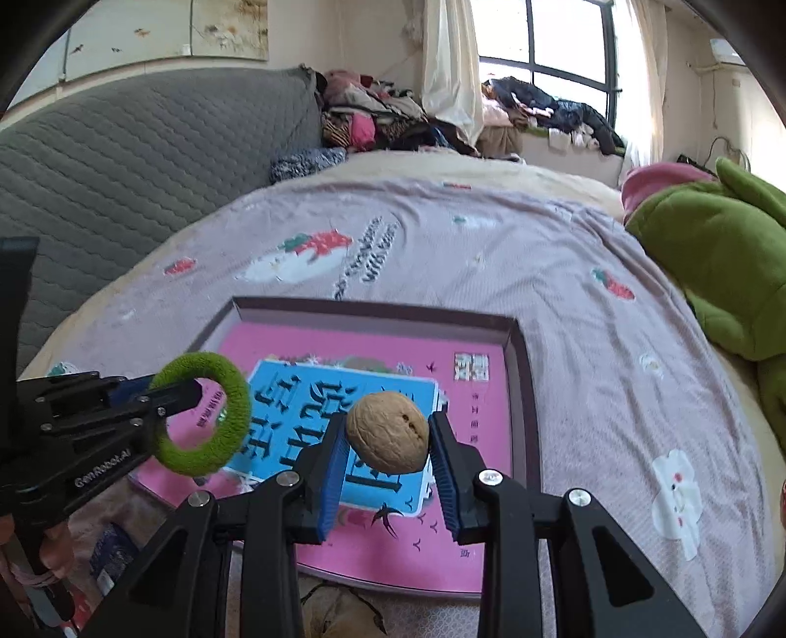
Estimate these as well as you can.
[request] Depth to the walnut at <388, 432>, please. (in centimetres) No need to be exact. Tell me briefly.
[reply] From the lens, the walnut at <388, 432> is about 10 cm away.
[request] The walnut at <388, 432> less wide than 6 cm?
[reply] yes
